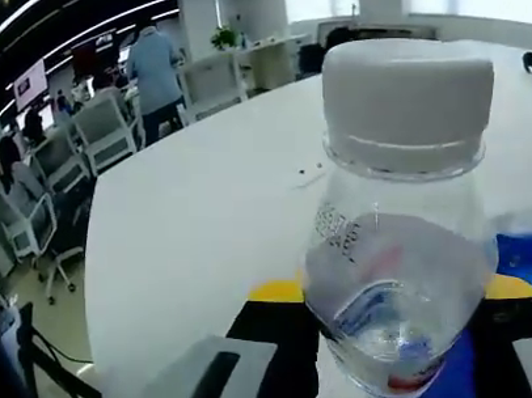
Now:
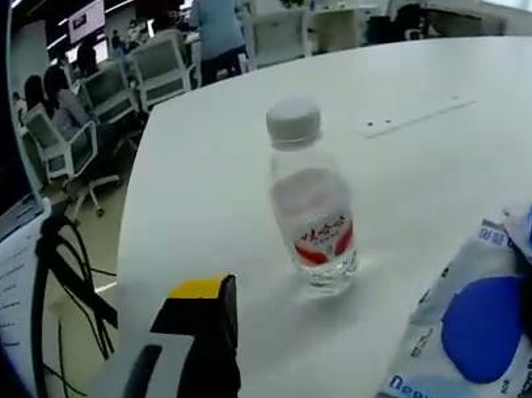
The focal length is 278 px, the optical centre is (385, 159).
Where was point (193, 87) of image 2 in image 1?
[138, 145]
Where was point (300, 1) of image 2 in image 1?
[232, 41]
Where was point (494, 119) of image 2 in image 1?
hidden
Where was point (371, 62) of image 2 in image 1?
[301, 99]
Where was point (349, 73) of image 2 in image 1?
[279, 116]
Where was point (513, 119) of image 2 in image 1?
hidden
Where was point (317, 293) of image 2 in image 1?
hidden
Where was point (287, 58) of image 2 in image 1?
[224, 102]
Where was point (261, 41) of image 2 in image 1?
[196, 88]
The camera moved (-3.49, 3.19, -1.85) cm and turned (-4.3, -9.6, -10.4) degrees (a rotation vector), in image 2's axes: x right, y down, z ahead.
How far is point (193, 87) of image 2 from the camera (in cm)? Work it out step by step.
In image 1: (138, 145)
Lens distortion: too large to triangulate
Depth ≈ 192.7 cm
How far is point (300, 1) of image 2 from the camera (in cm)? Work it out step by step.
In image 1: (232, 41)
Lens distortion: too large to triangulate
Depth ≈ 299.4 cm
